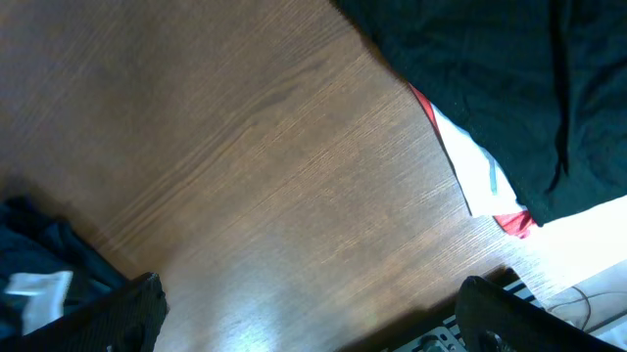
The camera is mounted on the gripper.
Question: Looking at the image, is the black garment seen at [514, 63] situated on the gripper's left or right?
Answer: Right

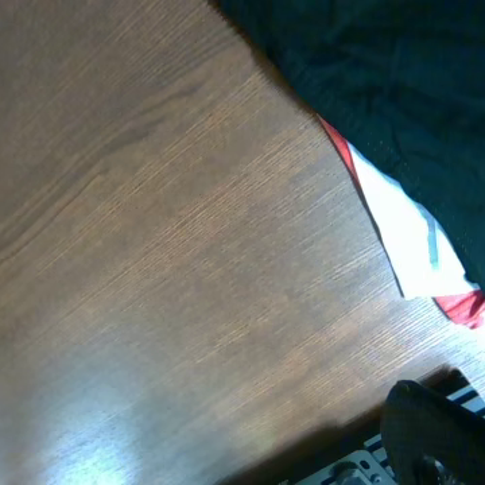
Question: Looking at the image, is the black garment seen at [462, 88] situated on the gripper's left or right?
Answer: Right

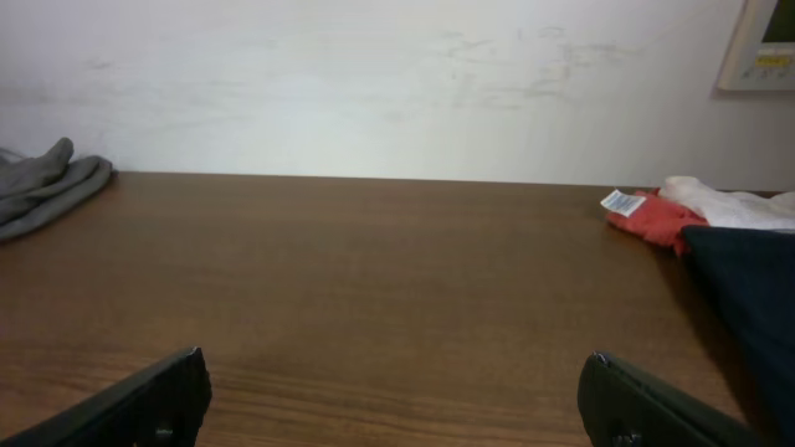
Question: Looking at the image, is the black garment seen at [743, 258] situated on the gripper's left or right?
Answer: Right

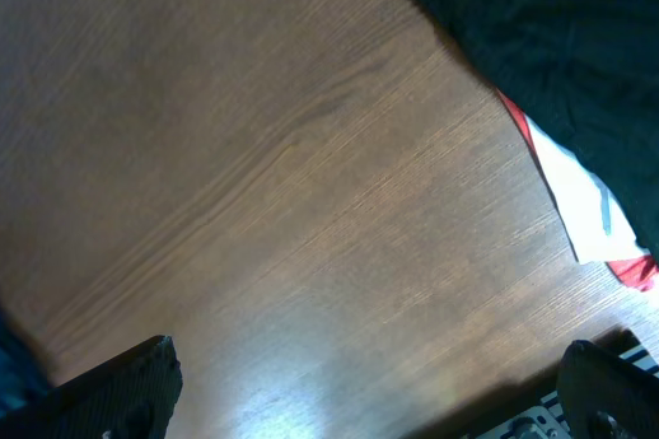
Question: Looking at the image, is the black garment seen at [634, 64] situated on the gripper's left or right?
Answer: Right

